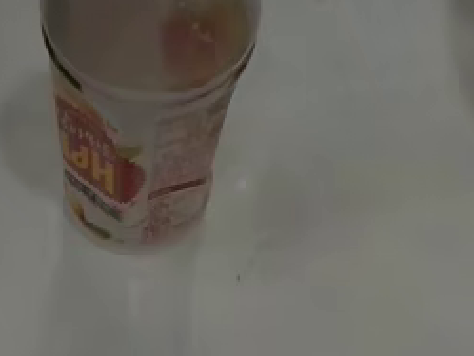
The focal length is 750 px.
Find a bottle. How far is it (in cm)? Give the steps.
Position in the image: (147, 61)
Endpoints: (42, 34), (259, 5)
Apparent size = sqrt((259 - 42)^2 + (34 - 5)^2) = 219 px
Real size: about 6.5 cm
Distance = focal length * real size / apparent size = 750 * 6.5 / 219 = 22.3 cm
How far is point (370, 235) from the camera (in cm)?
36.7
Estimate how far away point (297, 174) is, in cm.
37.5
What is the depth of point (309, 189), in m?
0.373
